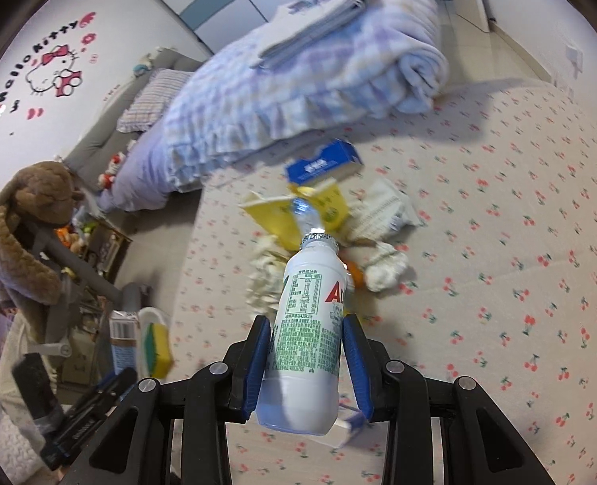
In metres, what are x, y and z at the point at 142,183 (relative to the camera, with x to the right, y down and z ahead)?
(-0.699, -0.277, 0.918)

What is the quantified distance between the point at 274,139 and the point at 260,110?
0.177 feet

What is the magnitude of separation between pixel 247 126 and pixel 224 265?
9.02 inches

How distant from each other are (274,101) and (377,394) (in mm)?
376

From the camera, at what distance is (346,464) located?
0.505ft

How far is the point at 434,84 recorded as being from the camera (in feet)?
0.74

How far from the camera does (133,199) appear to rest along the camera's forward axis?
43.58 inches

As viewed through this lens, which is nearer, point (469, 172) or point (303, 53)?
point (469, 172)

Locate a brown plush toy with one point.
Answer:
(48, 193)

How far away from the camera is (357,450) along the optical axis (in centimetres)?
15.8

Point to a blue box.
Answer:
(325, 164)

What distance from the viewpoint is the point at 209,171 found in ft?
1.69

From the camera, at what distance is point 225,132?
1.312 ft

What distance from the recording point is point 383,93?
0.27m

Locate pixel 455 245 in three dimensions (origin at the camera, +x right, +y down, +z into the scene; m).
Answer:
(0.154, 0.000, 0.205)

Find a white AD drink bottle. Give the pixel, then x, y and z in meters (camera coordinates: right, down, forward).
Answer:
(309, 334), at (0.005, 0.039, 0.099)

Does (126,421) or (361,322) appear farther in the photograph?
(361,322)

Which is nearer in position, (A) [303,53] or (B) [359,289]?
(B) [359,289]

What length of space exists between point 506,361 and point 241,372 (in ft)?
0.69

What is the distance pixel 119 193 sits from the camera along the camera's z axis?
1.11m
